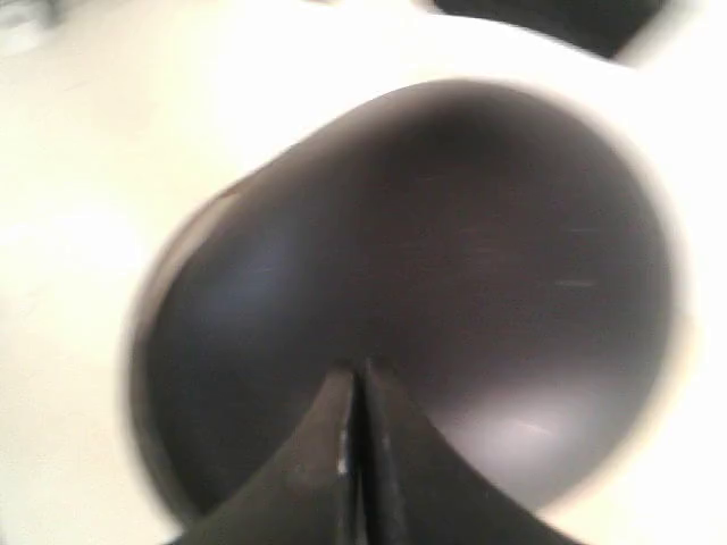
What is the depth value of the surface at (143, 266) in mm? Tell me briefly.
Roughly 592 millimeters from the viewpoint.

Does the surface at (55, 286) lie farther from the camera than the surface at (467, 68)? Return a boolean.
false

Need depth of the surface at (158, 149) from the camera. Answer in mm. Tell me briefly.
About 682 millimeters.

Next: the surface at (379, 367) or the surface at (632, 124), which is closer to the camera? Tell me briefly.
the surface at (379, 367)

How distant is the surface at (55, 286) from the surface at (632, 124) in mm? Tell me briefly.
Roughly 632 millimeters.

